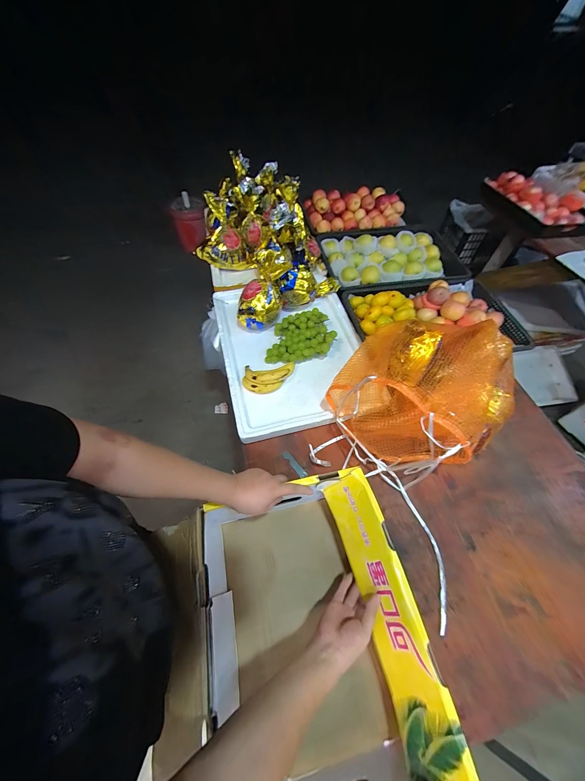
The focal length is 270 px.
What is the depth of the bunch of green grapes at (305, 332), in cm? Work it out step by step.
Edge pixels: (266, 351), (337, 334)
Real size ≈ 23.7 cm
Size in pixels = √((337 - 266)² + (351 - 334)²) = 73 px
Depth = focal length × real size / size in pixels = 270 × 23.7 / 73 = 87.7 cm
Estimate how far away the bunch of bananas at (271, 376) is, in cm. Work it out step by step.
Edge pixels: (242, 378), (291, 374)
Real size ≈ 14.7 cm
Size in pixels = √((291 - 242)² + (378 - 374)²) = 49 px
Depth = focal length × real size / size in pixels = 270 × 14.7 / 49 = 81.0 cm
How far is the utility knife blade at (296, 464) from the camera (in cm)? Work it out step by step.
Edge pixels: (284, 450), (304, 478)
Real size ≈ 9.0 cm
Size in pixels = √((304 - 284)² + (478 - 450)²) = 34 px
Depth = focal length × real size / size in pixels = 270 × 9.0 / 34 = 71.5 cm
